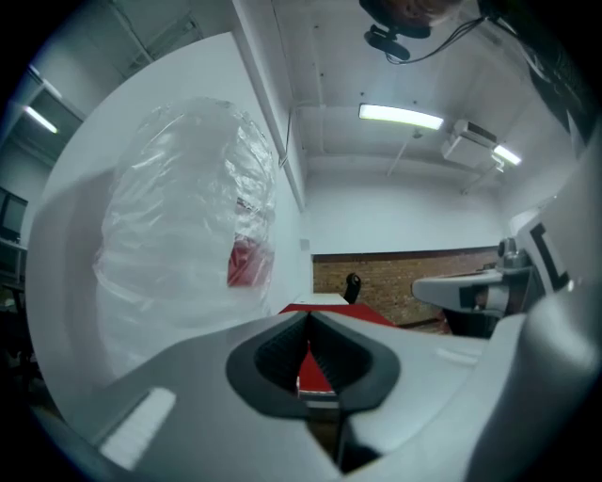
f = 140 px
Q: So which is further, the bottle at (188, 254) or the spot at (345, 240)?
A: The spot at (345, 240).
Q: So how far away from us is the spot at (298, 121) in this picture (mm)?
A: 1553 mm.
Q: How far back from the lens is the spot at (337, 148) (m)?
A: 2.009 m.
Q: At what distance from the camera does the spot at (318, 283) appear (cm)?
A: 221.0 cm.
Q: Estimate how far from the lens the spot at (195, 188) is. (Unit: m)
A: 0.112 m.
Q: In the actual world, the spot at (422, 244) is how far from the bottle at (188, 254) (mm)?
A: 2827 mm.
